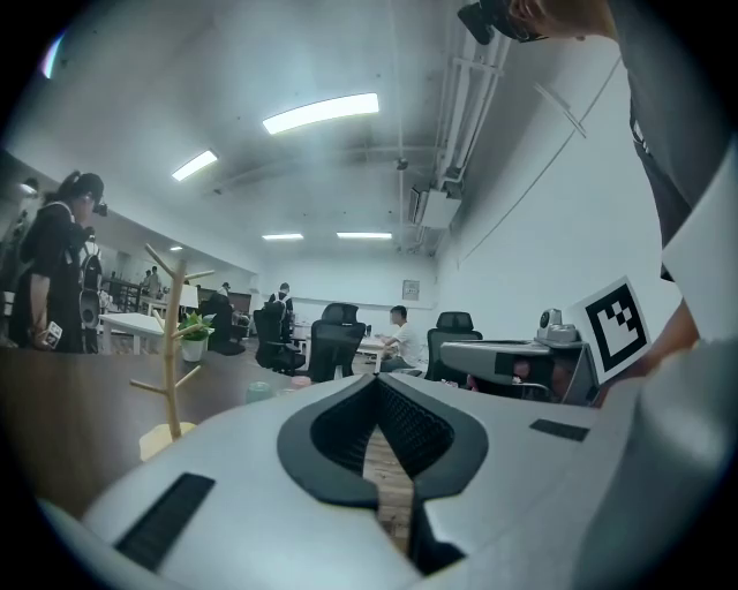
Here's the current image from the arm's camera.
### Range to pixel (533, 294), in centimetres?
Approximately 111.2 cm.

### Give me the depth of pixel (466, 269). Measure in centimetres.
Roughly 267.3 cm from the viewpoint.

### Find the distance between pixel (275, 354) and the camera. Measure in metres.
1.858 m or so.

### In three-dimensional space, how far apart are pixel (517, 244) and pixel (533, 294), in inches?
20.3 in or so.

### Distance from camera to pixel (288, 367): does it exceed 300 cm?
no

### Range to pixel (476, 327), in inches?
Its depth is about 84.7 in.

